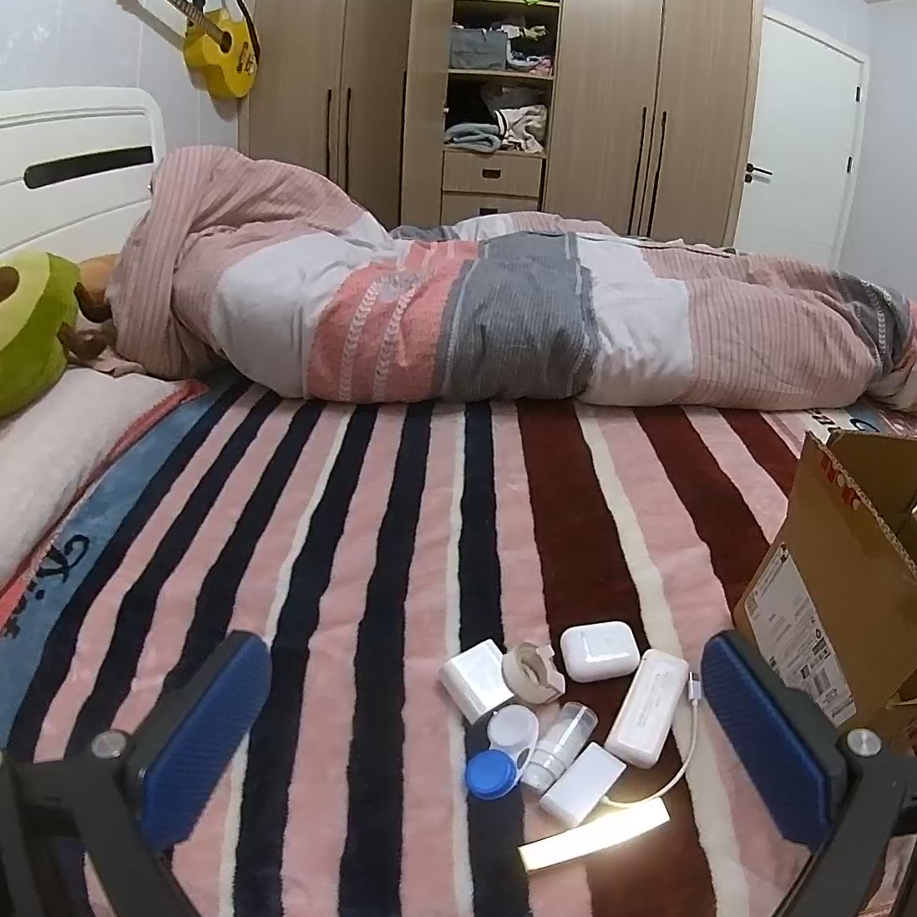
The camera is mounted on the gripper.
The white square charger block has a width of 38 mm.
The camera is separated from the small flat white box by 258 mm.
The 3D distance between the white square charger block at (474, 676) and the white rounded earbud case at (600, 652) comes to 88 mm.
